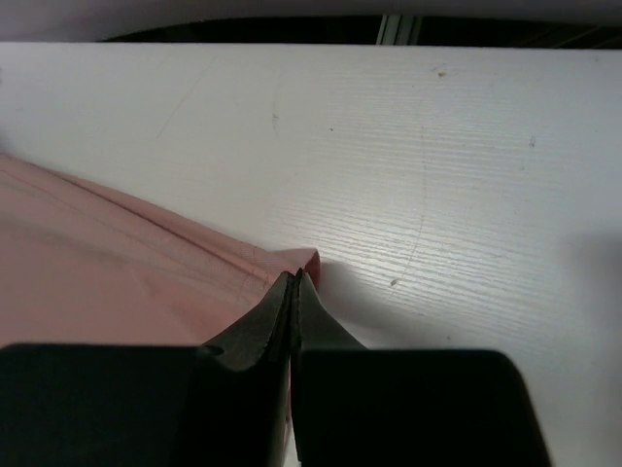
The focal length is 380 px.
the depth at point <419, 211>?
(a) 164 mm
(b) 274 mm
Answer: (b)
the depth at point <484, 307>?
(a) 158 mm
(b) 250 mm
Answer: (b)
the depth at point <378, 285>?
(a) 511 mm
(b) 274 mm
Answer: (b)
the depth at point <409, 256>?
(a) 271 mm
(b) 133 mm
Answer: (a)
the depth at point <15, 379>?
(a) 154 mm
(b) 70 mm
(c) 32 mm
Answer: (c)
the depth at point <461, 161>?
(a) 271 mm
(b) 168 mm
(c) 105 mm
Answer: (a)
